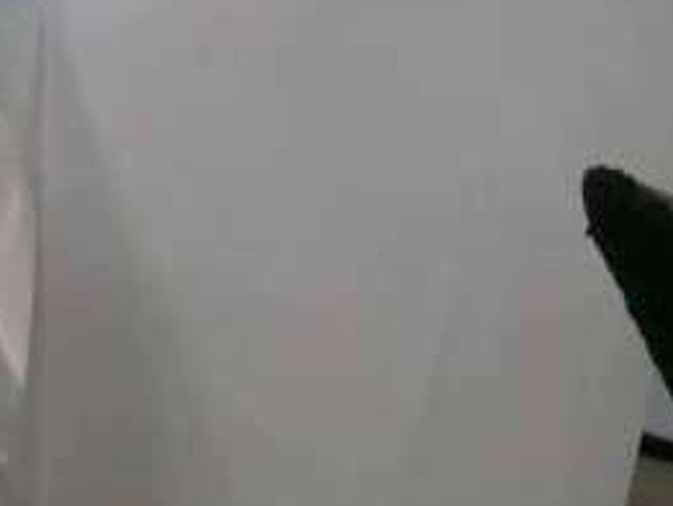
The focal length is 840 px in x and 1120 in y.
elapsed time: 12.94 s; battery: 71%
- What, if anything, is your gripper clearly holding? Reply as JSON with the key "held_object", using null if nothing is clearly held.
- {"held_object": null}
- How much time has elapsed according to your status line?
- The elapsed time is 12.94 s.
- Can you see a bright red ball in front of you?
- No, there isn't one.
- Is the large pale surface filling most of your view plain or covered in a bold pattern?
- The large pale surface is plain.
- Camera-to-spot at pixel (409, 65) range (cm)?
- 48.4 centimetres or so.
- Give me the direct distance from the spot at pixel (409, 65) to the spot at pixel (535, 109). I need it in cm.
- I get 7.3 centimetres.
